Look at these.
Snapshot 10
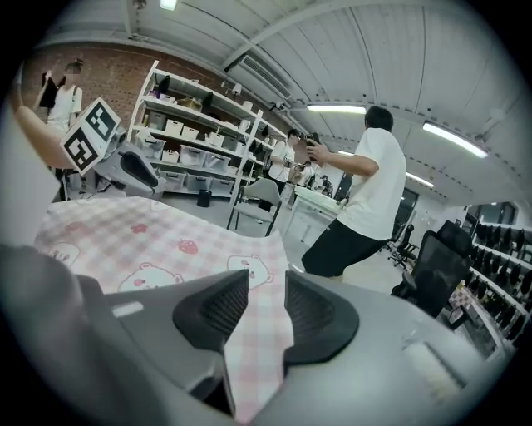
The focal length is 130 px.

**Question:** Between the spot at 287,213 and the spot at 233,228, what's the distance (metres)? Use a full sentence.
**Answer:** Between the spot at 287,213 and the spot at 233,228, the distance is 1.95 m.

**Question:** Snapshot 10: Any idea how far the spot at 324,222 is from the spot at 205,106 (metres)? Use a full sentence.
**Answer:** The distance separating the spot at 324,222 and the spot at 205,106 is roughly 2.40 m.

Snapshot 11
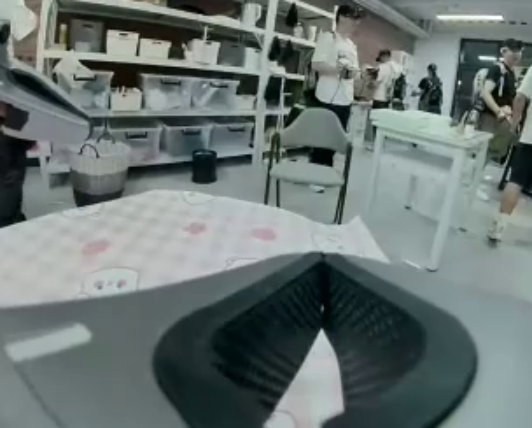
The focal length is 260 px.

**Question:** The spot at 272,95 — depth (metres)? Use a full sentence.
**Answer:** The range from the camera to the spot at 272,95 is 2.72 m.

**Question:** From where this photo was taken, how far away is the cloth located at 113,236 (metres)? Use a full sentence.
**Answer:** The distance from the camera to the cloth located at 113,236 is 0.42 m.

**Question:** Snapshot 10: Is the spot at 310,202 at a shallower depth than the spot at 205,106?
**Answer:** yes

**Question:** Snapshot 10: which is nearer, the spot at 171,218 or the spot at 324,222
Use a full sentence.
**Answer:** Depth-wise, of the spot at 171,218 and the spot at 324,222, the nearer is the spot at 171,218.

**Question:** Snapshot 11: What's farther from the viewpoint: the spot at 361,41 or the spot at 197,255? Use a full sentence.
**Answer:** Comparing the spot at 197,255 and the spot at 361,41, the more distant object is the spot at 361,41.

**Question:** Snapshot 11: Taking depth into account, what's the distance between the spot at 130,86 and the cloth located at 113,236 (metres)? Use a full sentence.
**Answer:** Between the spot at 130,86 and the cloth located at 113,236, the distance is 2.50 m.

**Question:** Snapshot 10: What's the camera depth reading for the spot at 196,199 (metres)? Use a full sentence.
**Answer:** The distance from the camera to the spot at 196,199 is 2.19 m.

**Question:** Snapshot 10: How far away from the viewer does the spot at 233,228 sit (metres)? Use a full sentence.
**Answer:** The spot at 233,228 lies at roughly 1.80 m from the camera.

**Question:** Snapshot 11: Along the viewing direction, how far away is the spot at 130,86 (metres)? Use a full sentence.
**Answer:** In camera coordinates, the spot at 130,86 has a depth of 2.31 m.

